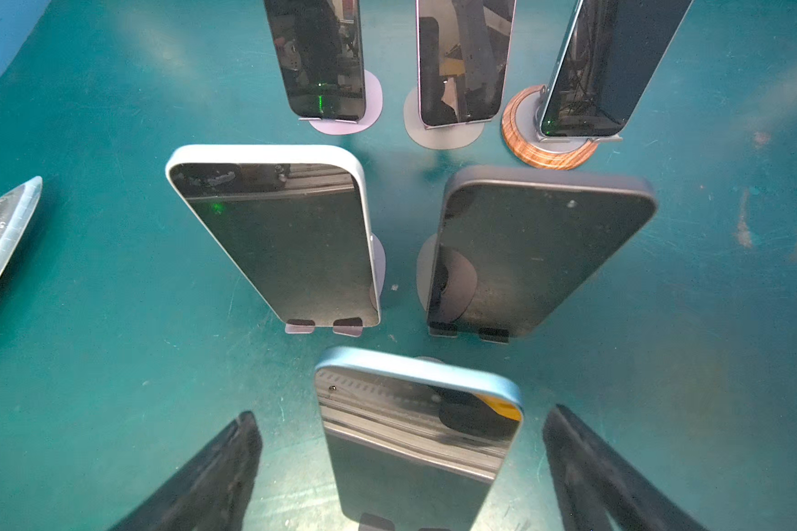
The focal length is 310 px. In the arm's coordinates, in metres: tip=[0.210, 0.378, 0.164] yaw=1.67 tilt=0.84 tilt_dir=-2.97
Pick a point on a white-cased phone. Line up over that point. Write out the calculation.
White-cased phone: at (279, 236)
Spot straight below the gripper: (396, 418)
Gap right in the image ≈ -0.053 m
Gap up in the image ≈ 0.068 m
Image right, in the arm's axes = (cos(yaw), sin(yaw)) = (cos(1.67), sin(1.67)) = (-0.099, 0.995)
Image up, in the arm's axes = (-sin(yaw), cos(yaw)) = (-0.995, -0.099)
Move = gap right × image right + gap up × image up = -0.053 × (-0.099, 0.995) + 0.068 × (-0.995, -0.099) = (-0.062, -0.059) m
Target = tip + move = (0.210, 0.378) + (-0.062, -0.059) = (0.148, 0.319) m
Length of the move = √((-0.062)² + (-0.059)²) = 0.086 m
Lined up already (within 0.02 m)? 0.086 ≥ 0.02, so no
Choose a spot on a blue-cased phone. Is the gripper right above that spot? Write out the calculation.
Blue-cased phone: at (416, 453)
Spot straight below the gripper: (396, 418)
Gap right in the image ≈ 0.006 m
Gap up in the image ≈ -0.014 m
Image right, in the arm's axes = (cos(yaw), sin(yaw)) = (cos(1.67), sin(1.67)) = (-0.099, 0.995)
Image up, in the arm's axes = (-sin(yaw), cos(yaw)) = (-0.995, -0.099)
Move = gap right × image right + gap up × image up = 0.006 × (-0.099, 0.995) + (-0.014) × (-0.995, -0.099) = (0.013, 0.007) m
Target = tip + move = (0.210, 0.378) + (0.013, 0.007) = (0.223, 0.385) m
Length of the move = √(0.013² + 0.007²) = 0.015 m
Lined up (within 0.02 m)? 0.015 < 0.02, so yes
